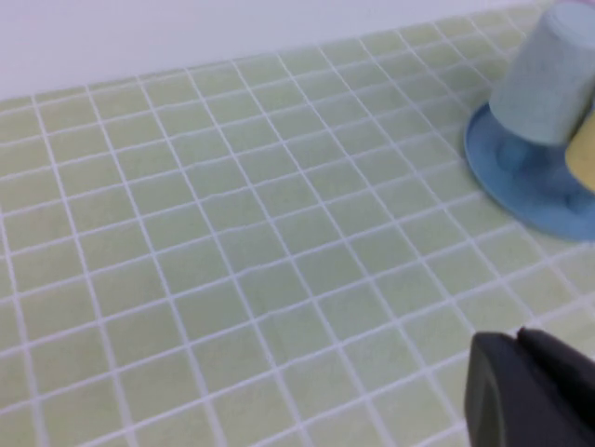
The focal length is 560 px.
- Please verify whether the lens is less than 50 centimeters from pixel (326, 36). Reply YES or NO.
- NO
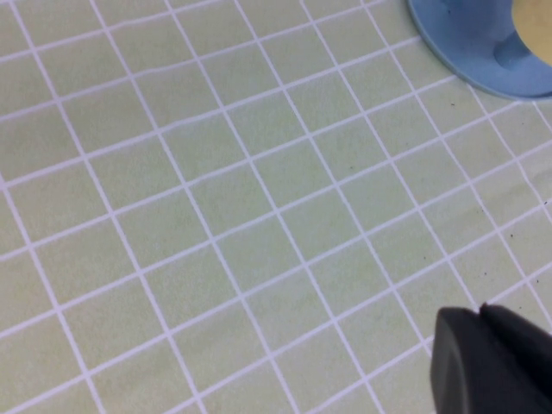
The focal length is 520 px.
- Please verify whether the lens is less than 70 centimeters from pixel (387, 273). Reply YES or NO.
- YES
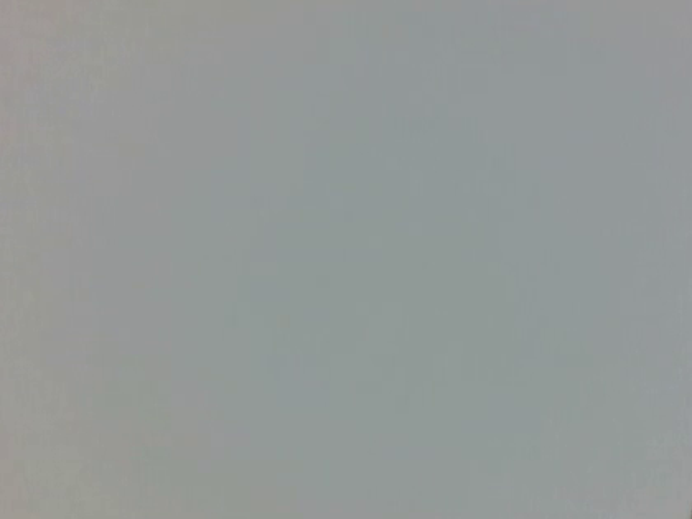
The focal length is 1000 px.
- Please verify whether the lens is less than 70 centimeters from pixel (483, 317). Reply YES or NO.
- YES
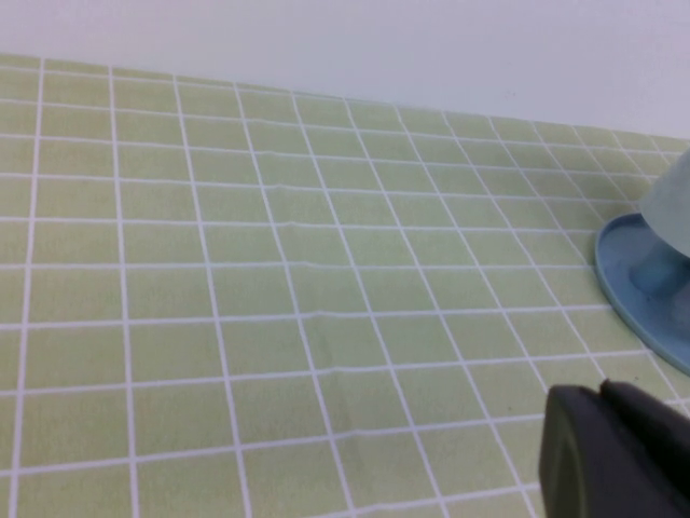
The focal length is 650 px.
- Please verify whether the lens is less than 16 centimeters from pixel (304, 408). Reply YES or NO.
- NO
